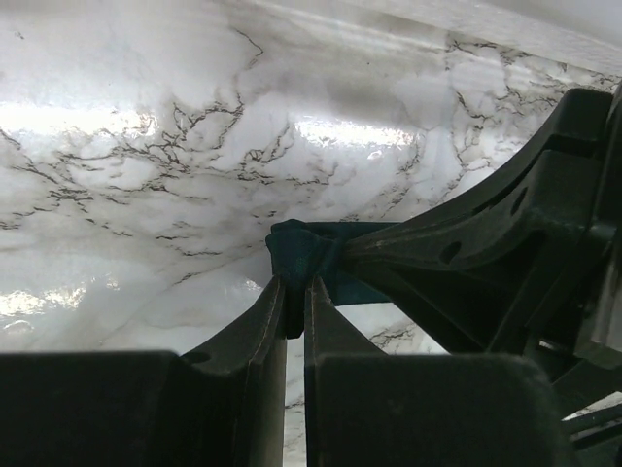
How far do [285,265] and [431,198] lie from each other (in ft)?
0.40

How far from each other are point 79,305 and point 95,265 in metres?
0.02

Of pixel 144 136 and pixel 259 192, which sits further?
pixel 259 192

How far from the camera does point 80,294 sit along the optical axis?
0.531 feet

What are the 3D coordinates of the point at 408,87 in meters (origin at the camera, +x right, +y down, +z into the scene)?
(0.052, -0.083, 0.208)

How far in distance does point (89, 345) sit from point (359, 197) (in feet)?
0.48

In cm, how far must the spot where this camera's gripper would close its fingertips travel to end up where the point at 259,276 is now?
4.8

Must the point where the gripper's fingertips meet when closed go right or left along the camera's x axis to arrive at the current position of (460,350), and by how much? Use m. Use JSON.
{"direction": "right", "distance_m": 0.066}

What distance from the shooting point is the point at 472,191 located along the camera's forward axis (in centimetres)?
13.3

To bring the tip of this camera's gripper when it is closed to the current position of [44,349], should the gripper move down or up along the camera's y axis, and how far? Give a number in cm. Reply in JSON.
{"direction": "down", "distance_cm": 2.9}

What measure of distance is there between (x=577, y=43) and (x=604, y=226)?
0.788 ft

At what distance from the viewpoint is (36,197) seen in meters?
0.15

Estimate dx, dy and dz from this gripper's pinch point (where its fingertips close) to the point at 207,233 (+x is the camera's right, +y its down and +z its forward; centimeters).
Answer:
(-4.3, -2.1, 3.0)

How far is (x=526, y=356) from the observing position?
10.9 centimetres

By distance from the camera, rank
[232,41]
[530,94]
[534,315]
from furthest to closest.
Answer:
[530,94] → [232,41] → [534,315]

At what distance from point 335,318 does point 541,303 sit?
0.05 meters

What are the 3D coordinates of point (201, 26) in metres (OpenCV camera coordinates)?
(-0.048, -0.091, 0.163)

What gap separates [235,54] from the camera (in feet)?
0.56

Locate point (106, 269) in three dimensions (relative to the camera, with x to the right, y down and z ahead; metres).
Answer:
(-0.090, 0.014, 0.164)

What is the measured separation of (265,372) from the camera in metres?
0.06

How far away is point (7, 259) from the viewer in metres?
0.15

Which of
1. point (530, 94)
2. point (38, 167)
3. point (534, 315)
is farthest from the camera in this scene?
point (530, 94)

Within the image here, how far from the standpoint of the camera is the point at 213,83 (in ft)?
0.55

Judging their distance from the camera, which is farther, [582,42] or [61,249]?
[582,42]

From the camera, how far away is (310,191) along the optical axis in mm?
195

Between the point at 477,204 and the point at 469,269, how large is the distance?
0.075ft

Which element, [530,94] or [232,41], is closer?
[232,41]
